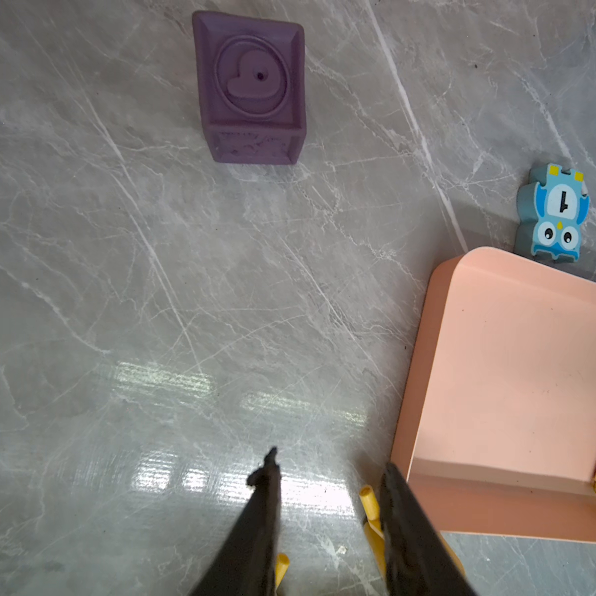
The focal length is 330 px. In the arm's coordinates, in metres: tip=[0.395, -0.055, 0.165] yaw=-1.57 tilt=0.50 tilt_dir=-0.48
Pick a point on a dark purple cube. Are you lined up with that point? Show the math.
Dark purple cube: at (250, 52)
Where the gripper would land: (283, 363)
Offset right in the picture ≈ -0.022 m
Offset up in the picture ≈ 0.166 m
Picture right, in the arm's axes = (cos(yaw), sin(yaw)) = (cos(-1.57), sin(-1.57)) = (0.001, -1.000)
Picture up, in the arm's axes = (-sin(yaw), cos(yaw)) = (1.000, 0.001)
Move = offset right * picture right + offset up * picture up = -0.022 * (0.001, -1.000) + 0.166 * (1.000, 0.001) = (0.166, 0.022) m
Goal = tip + move = (0.395, -0.055) + (0.166, 0.022) = (0.561, -0.033) m
Length of the move = sqrt(0.166^2 + 0.022^2) = 0.167 m
Lined up (within 0.02 m)? 0.167 >= 0.02, so no
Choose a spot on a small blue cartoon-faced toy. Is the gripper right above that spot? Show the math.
Small blue cartoon-faced toy: at (551, 199)
Where the gripper would land: (283, 363)
Offset right in the picture ≈ 0.208 m
Offset up in the picture ≈ 0.114 m
Picture right, in the arm's axes = (cos(yaw), sin(yaw)) = (cos(-1.57), sin(-1.57)) = (0.001, -1.000)
Picture up, in the arm's axes = (-sin(yaw), cos(yaw)) = (1.000, 0.001)
Move = offset right * picture right + offset up * picture up = 0.208 * (0.001, -1.000) + 0.114 * (1.000, 0.001) = (0.114, -0.208) m
Goal = tip + move = (0.395, -0.055) + (0.114, -0.208) = (0.509, -0.263) m
Length of the move = sqrt(0.114^2 + (-0.208)^2) = 0.237 m
Lined up (within 0.02 m)? 0.237 >= 0.02, so no
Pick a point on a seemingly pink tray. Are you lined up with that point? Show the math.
Seemingly pink tray: at (545, 352)
Where the gripper would land: (283, 363)
Offset right in the picture ≈ 0.225 m
Offset up in the picture ≈ -0.004 m
Picture right, in the arm's axes = (cos(yaw), sin(yaw)) = (cos(-1.57), sin(-1.57)) = (0.001, -1.000)
Picture up, in the arm's axes = (-sin(yaw), cos(yaw)) = (1.000, 0.001)
Move = offset right * picture right + offset up * picture up = 0.225 * (0.001, -1.000) + (-0.004) * (1.000, 0.001) = (-0.004, -0.225) m
Goal = tip + move = (0.395, -0.055) + (-0.004, -0.225) = (0.391, -0.280) m
Length of the move = sqrt((-0.004)^2 + (-0.225)^2) = 0.225 m
Lined up (within 0.02 m)? 0.225 >= 0.02, so no
